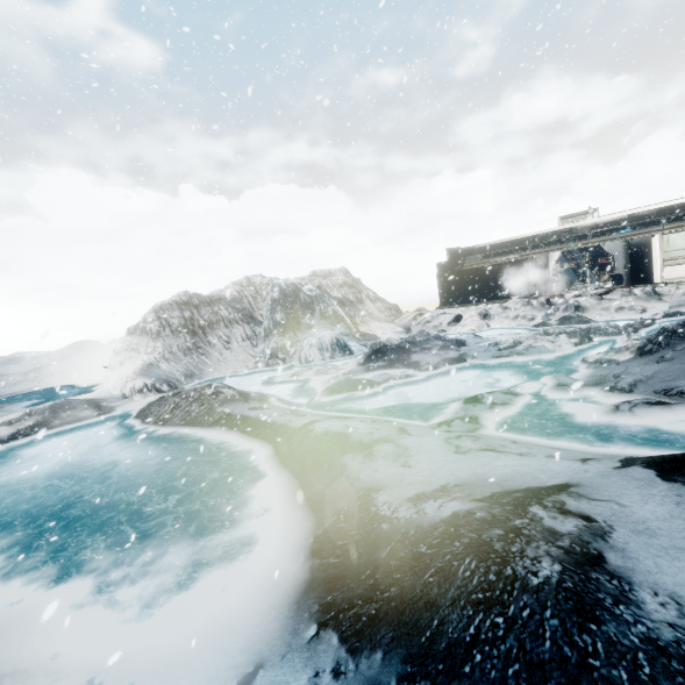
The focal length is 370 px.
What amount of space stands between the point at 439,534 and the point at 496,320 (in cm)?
2047

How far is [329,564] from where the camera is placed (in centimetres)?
432

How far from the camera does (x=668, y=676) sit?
2.27m

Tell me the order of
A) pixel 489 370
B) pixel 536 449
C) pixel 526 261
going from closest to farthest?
pixel 536 449 < pixel 489 370 < pixel 526 261

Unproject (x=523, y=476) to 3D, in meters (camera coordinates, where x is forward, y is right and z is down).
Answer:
(5.10, 2.53, 1.86)

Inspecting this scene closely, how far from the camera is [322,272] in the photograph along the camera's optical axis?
30.8 m

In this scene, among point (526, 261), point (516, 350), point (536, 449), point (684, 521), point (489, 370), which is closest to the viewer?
point (684, 521)

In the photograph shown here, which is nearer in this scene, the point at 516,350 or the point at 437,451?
the point at 437,451

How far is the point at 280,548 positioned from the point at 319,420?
4.07 metres

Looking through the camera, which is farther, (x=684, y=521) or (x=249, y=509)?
(x=249, y=509)

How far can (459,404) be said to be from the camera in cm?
949

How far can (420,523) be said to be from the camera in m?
4.25

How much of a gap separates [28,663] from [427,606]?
14.0ft

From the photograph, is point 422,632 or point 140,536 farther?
point 140,536

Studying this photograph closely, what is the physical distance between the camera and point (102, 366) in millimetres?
39183

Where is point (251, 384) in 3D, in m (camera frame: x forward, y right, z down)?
(17.85, -4.31, 2.02)

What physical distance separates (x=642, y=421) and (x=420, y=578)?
20.4 ft

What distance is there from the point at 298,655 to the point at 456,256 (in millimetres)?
31790

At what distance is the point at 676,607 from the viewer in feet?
8.69

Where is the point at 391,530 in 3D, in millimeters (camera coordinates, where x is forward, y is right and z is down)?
(4340, 581, 2222)

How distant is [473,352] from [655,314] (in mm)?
9424

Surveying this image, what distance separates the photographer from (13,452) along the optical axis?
41.1 feet

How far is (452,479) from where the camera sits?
5282mm
